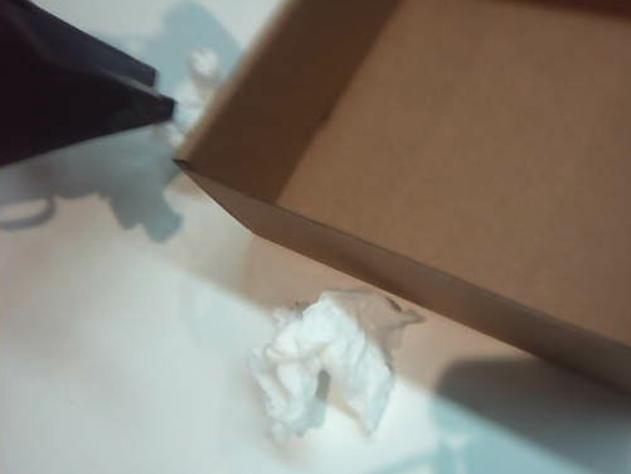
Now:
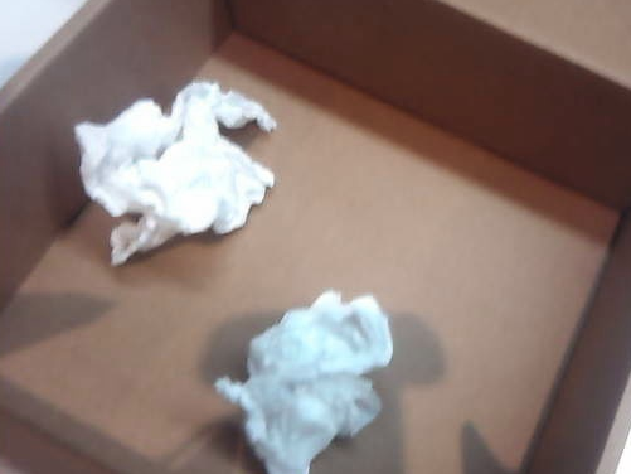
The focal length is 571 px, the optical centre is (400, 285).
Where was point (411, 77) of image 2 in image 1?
out of view
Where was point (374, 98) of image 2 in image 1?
out of view
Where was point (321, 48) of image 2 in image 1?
out of view
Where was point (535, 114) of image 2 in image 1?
out of view
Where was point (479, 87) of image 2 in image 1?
out of view
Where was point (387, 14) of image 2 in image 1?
out of view
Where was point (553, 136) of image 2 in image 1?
out of view
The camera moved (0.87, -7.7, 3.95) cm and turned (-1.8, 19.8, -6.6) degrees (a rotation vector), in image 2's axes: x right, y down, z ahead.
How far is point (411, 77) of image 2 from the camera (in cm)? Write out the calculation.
Same point in image 1: out of view, so can't triangulate
Depth by eye ≈ 22.9 cm
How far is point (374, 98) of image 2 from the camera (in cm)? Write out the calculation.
Same point in image 1: out of view, so can't triangulate
Depth by eye ≈ 25.1 cm
